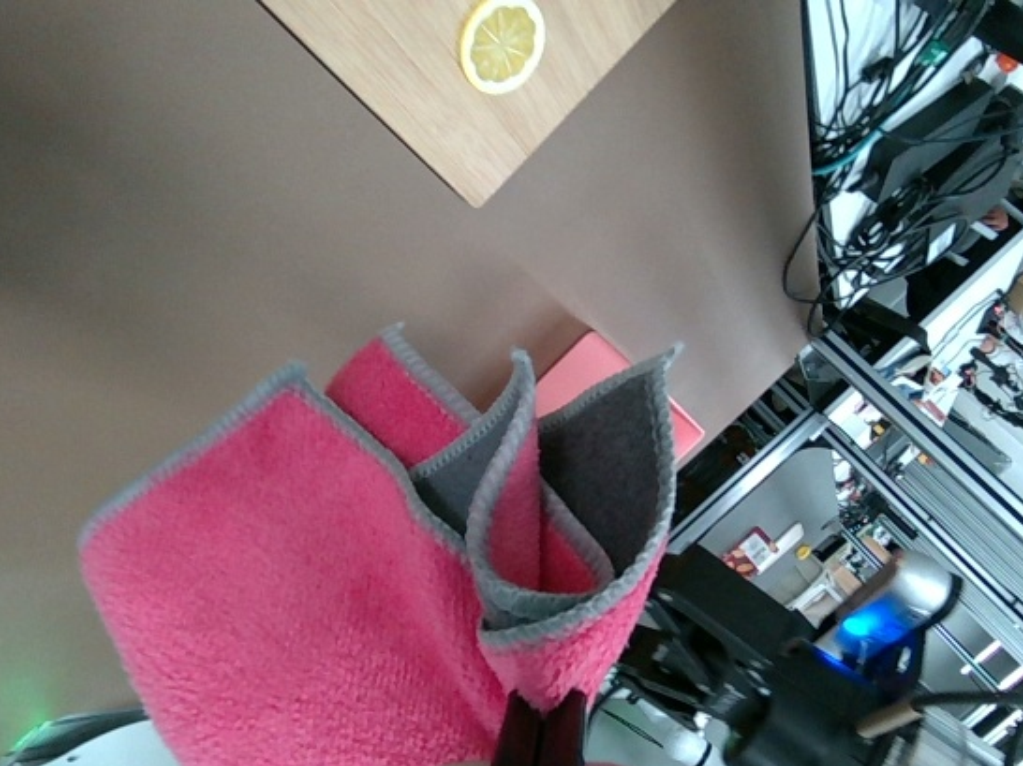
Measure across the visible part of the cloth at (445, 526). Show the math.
Physical size ≈ 15.0 cm
Opposite edges: (149, 707), (666, 393)
Size in the image = √((666 − 149)² + (707 − 393)²) = 605 px
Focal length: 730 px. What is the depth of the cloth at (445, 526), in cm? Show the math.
Distance = focal length × physical size ÷ size in the image = 730 × 15.0 ÷ 605 = 18.1 cm
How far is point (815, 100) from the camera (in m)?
0.783
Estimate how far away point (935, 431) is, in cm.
128.4
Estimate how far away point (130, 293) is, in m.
0.426
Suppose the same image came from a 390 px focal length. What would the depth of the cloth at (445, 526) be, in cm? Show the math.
Distance = focal length × physical size ÷ size in the image = 390 × 15.0 ÷ 605 = 9.7 cm
